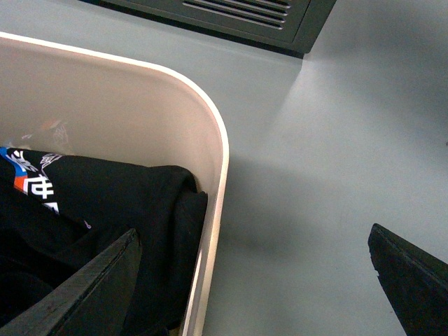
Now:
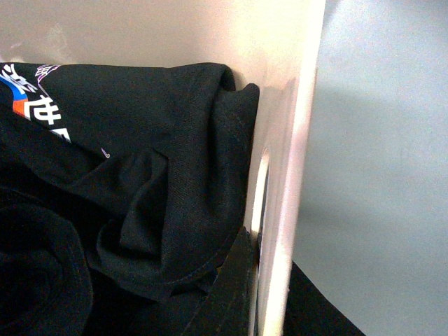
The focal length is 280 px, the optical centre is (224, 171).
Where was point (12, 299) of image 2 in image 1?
out of view
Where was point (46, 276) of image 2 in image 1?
out of view
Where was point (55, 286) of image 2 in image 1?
out of view
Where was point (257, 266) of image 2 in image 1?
on the gripper
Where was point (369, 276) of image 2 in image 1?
out of view
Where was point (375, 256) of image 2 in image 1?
out of view
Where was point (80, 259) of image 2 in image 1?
out of view
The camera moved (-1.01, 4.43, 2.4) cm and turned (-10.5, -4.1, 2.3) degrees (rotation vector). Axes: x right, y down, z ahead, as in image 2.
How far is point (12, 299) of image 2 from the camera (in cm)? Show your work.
Match in image 1: out of view, so can't triangulate
Depth ≈ 18.8 cm
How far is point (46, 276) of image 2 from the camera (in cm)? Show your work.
Match in image 1: out of view, so can't triangulate
Depth ≈ 19.4 cm
